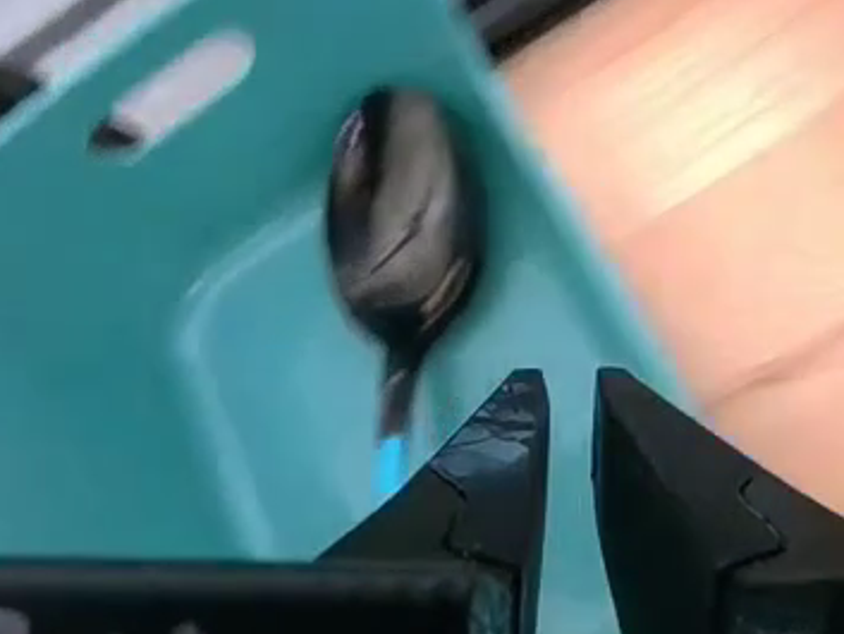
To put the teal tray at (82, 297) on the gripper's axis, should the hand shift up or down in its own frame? down
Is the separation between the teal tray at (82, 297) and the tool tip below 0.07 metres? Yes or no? no
